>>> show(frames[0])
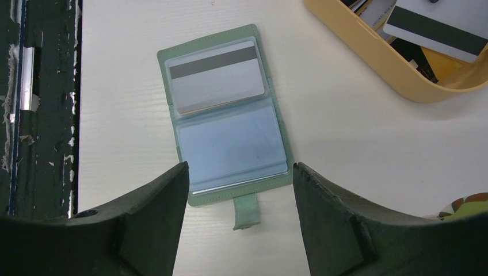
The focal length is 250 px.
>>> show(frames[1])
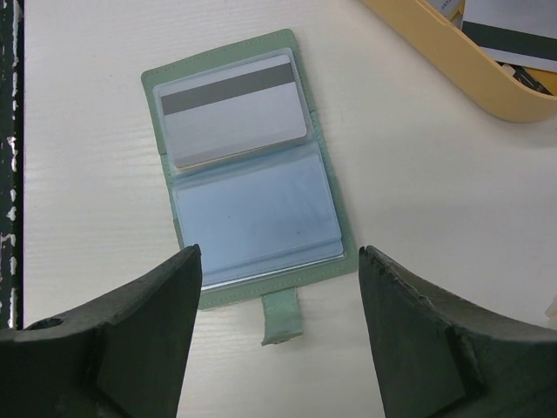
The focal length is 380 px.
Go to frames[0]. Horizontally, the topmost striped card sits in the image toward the right.
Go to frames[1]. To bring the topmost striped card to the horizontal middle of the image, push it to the left.
